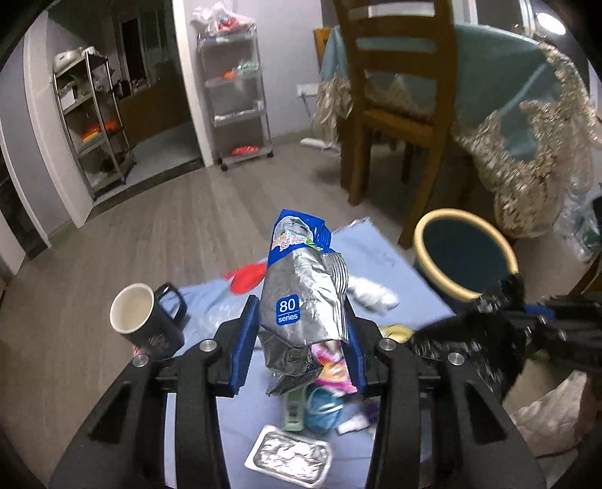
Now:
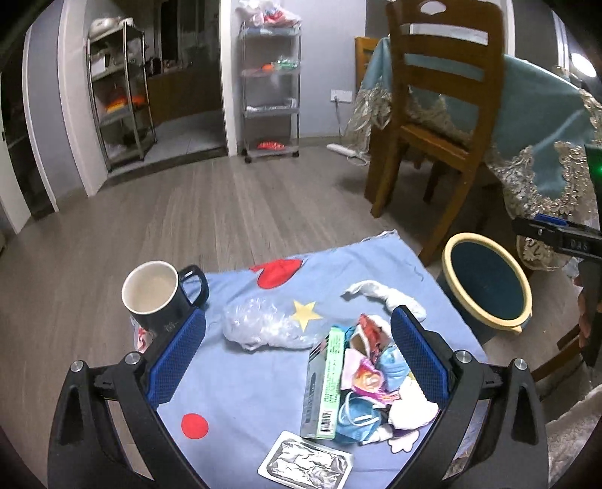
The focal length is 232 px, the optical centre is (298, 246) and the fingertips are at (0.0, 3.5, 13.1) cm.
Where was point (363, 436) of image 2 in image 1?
[329, 424]
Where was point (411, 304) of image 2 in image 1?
[379, 292]
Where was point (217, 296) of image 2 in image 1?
[195, 307]
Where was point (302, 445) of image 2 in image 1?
[283, 437]
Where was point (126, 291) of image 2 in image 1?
[113, 314]
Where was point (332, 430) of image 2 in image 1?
[300, 420]
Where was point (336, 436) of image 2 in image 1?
[307, 426]
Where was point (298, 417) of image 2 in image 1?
[277, 411]
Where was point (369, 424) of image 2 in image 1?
[333, 411]
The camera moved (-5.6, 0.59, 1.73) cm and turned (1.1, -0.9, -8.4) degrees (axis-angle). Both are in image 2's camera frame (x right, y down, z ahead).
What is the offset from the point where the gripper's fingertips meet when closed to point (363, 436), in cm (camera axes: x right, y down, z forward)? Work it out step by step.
Same point in image 1: (329, 424)
Lens distortion: too large to triangulate
Estimated depth ≈ 16.5 cm
Right of the camera ≈ 6.4 cm
Down from the camera ≈ 18.9 cm
From the fingertips = (right, down, depth) - fingertips = (6.4, 18.9, 16.5) - (0.0, 3.5, 13.1) = (6.4, 15.4, 3.4) cm
Would the fingertips close on that exact spot? no
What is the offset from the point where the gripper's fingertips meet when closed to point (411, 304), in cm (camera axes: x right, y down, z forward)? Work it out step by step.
Same point in image 1: (379, 292)
Lens distortion: too large to triangulate
Estimated depth ≈ 32.0 cm
Right of the camera ≈ 17.5 cm
Down from the camera ≈ 9.1 cm
From the fingertips = (right, down, depth) - fingertips = (17.5, 9.1, 32.0) - (0.0, 3.5, 13.1) = (17.5, 5.6, 18.9) cm
Would the fingertips close on that exact spot? no
